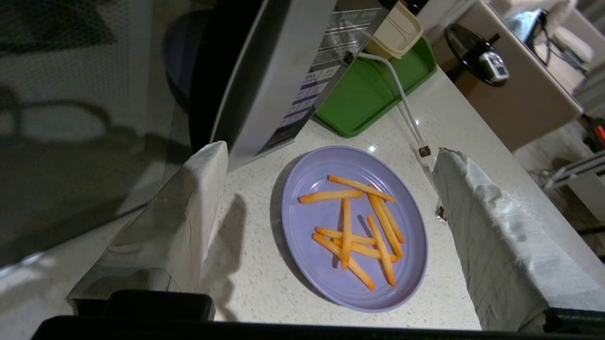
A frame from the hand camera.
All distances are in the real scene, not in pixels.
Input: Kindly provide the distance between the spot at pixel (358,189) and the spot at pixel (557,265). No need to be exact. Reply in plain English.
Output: roughly 32 cm
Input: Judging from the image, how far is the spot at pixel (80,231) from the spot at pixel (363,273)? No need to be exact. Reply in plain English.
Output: approx 27 cm
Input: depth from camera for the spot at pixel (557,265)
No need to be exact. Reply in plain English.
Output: The camera is 7 cm from the spot at pixel (557,265).
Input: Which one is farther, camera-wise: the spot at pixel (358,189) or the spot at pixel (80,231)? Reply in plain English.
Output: Looks like the spot at pixel (358,189).
